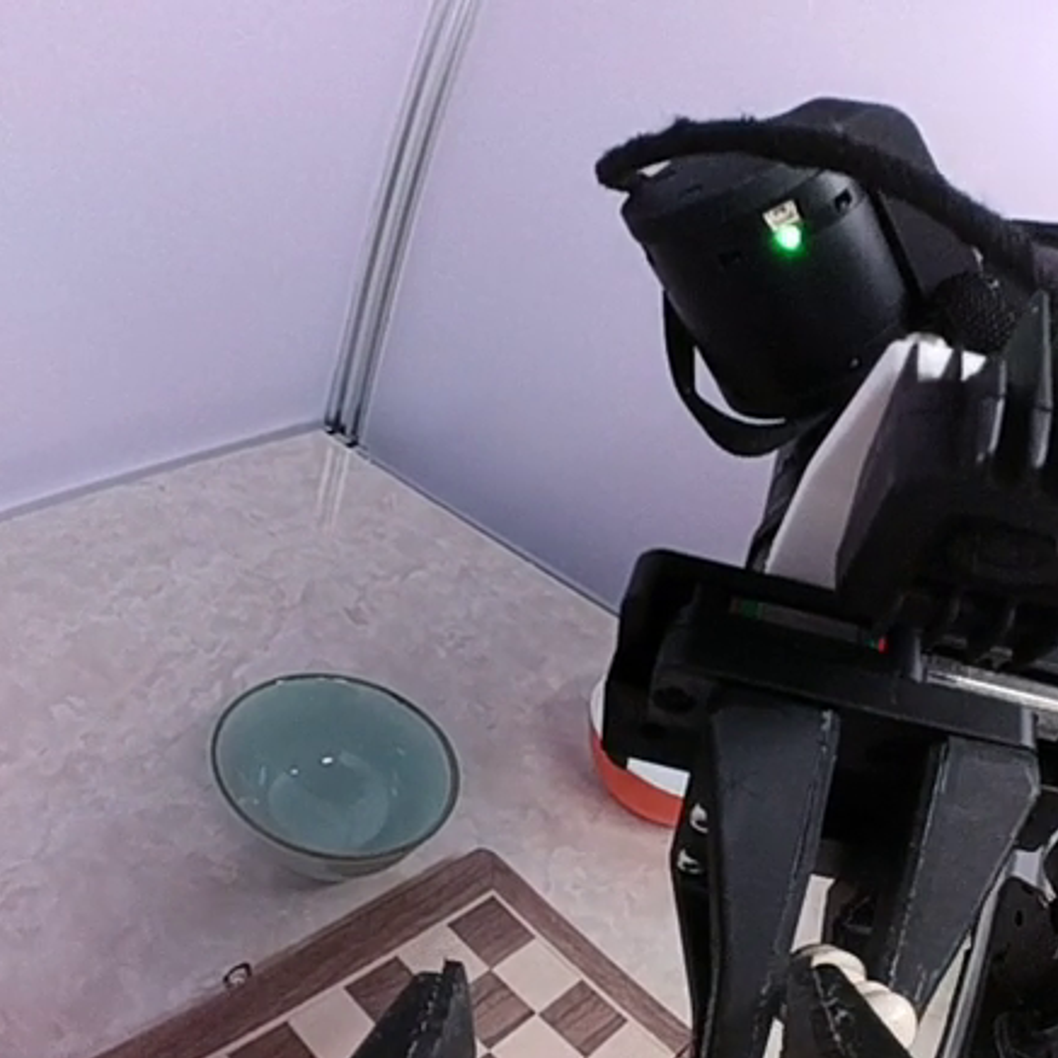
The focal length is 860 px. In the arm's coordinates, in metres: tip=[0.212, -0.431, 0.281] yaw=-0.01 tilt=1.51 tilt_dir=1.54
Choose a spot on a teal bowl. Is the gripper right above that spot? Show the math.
Teal bowl: pixel (335, 771)
Where the gripper would land: below the image
Offset right in the image ≈ -0.075 m
Offset up in the image ≈ 0.259 m
Image right, in the arm's axes = (cos(yaw), sin(yaw)) = (cos(-0.01), sin(-0.01)) = (1.000, -0.010)
Image up, in the arm's axes = (-sin(yaw), cos(yaw)) = (0.010, 1.000)
Move = offset right × image right + offset up × image up = -0.075 × (1.000, -0.010) + 0.259 × (0.010, 1.000) = (-0.072, 0.260) m
New position = tip + move = (0.212, -0.431) + (-0.072, 0.260) = (0.140, -0.171) m
Distance to move = √((-0.072)² + 0.260²) = 0.270 m
Lined up (within 0.02 m)? 0.270 ≥ 0.02, so no
